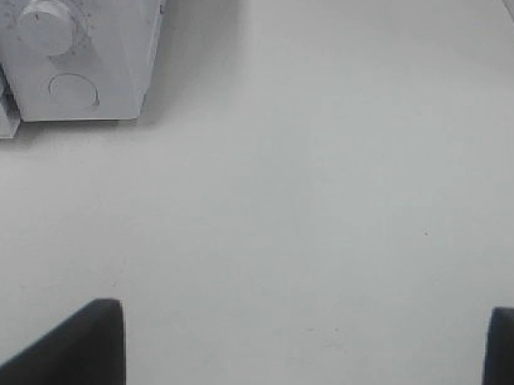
What do the fingertips have to move, sideways, up/down and forward/back, to reach the microwave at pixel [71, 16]? (in cm) No need to be exact. Spell it out. Answer: left by fifteen centimetres; up by two centimetres; forward by thirty-four centimetres
